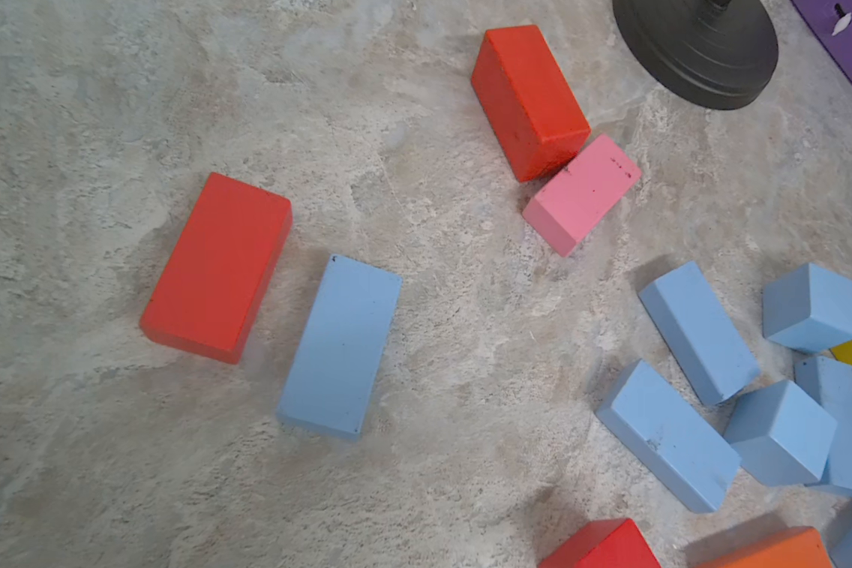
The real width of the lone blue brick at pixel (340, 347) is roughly 1 in.
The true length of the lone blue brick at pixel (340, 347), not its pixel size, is 2 in.
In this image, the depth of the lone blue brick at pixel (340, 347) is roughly 7 in.
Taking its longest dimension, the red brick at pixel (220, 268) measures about 2 in.
